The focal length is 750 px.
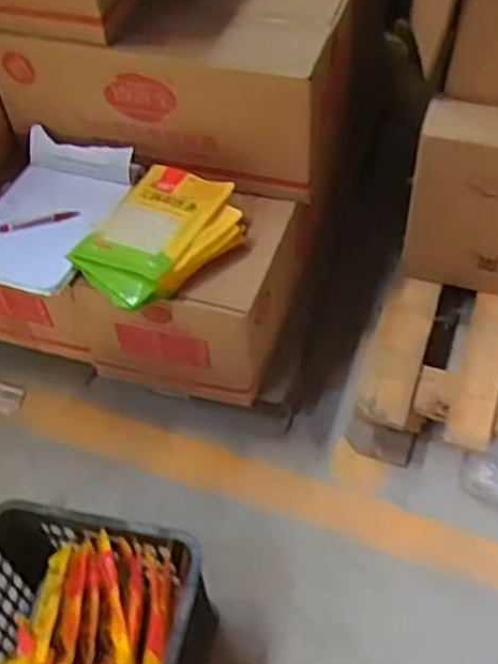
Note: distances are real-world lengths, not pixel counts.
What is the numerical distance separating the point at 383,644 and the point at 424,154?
841mm

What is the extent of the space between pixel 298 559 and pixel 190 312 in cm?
48.7

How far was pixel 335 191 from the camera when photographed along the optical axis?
75.60 inches

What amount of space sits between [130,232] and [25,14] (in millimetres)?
422

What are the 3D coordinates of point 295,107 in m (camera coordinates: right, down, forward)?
(0.077, -0.373, 1.230)

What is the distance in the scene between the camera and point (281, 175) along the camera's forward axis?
1.349 m

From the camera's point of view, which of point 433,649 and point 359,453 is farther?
point 359,453

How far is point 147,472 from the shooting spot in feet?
4.707

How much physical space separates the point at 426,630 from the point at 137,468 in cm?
58.7

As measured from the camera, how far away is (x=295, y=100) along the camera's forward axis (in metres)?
1.219

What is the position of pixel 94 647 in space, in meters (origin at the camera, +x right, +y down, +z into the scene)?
(-0.227, 0.464, 1.133)

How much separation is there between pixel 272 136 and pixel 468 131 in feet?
1.118

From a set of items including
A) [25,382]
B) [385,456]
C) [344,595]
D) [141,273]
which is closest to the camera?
[141,273]

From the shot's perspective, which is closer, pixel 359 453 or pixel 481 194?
pixel 481 194

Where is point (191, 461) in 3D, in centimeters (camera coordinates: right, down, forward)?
(-11.1, 24.8, 146.1)

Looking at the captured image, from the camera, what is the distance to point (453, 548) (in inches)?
53.06

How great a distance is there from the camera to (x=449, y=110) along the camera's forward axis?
1.321m

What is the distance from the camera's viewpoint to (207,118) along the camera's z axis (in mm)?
1302

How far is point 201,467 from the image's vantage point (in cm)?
145.7

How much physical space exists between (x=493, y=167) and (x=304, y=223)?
356 mm

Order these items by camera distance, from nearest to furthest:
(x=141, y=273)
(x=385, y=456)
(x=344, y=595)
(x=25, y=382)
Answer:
(x=141, y=273)
(x=344, y=595)
(x=385, y=456)
(x=25, y=382)

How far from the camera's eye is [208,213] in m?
1.249
